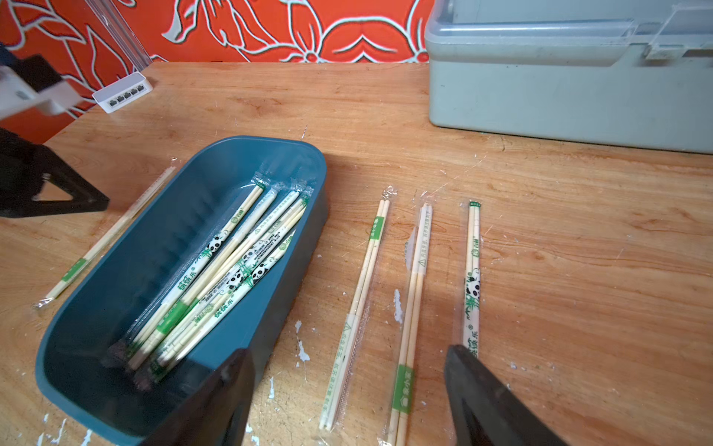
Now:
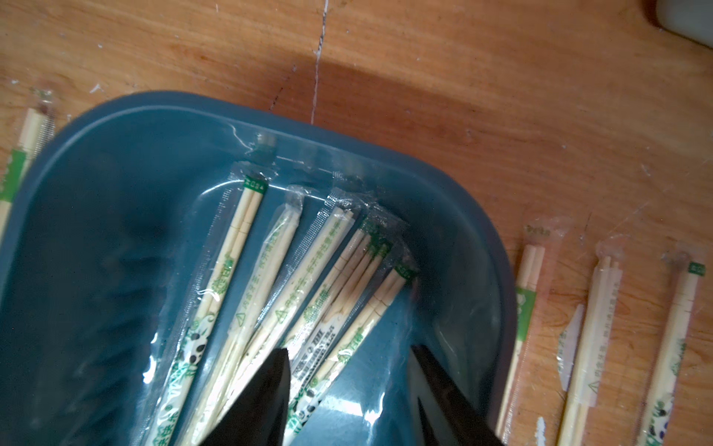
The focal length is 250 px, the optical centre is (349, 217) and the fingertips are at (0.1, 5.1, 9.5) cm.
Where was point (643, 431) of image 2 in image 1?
[465, 294]
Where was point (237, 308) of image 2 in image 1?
[240, 228]
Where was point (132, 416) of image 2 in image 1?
[173, 277]
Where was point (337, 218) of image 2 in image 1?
[291, 194]
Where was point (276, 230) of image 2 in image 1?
[265, 198]
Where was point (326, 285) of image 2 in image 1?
[281, 219]
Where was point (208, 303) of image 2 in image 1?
[227, 227]
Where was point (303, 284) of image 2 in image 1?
[271, 218]
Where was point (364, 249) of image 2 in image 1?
[300, 204]
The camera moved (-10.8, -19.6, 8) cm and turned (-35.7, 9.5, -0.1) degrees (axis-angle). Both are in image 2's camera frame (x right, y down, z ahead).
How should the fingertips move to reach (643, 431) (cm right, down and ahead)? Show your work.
Match in image 1: (465, 294)
Lens distortion: small
Corrected for the turn = (465, 294) rotated by (35.7, -9.5, 0.1) degrees = (418, 133)
Shift in y = 133 - 431 = -298 px
Pixels from centre = 133 - 217 = -84 px
Depth = (focal length * move down - pixels from centre * move ahead) / shift = (250 * (-19.6) - (-84) * 8) / (-298) = (-4900 - (-672)) / (-298) = -4228 / (-298) = 14.2 cm
Right of the camera: about 16.7 cm
Down from the camera: about 11.3 cm
From the fingertips = (right, down, depth) - fingertips = (16.7, 11.3, 14.2) - (0.1, 5.1, 9.5) = (16.6, 6.2, 4.7) cm
Between the fingers? no
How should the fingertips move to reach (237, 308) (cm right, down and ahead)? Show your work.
Match in image 1: (240, 228)
Lens distortion: small
Corrected for the turn = (240, 228) rotated by (35.7, -9.5, 0.1) degrees = (155, 44)
Shift in y = 44 - 308 = -264 px
Pixels from centre = 44 - 217 = -173 px
Depth = (focal length * move down - pixels from centre * move ahead) / shift = (250 * (-19.6) - (-173) * 8) / (-264) = (-4900 - (-1384)) / (-264) = -3516 / (-264) = 13.3 cm
Right of the camera: about -5.9 cm
Down from the camera: about 4.5 cm
From the fingertips = (right, down, depth) - fingertips = (-5.9, 4.5, 13.3) - (0.1, 5.1, 9.5) = (-6.0, -0.6, 3.8) cm
Between the fingers? no
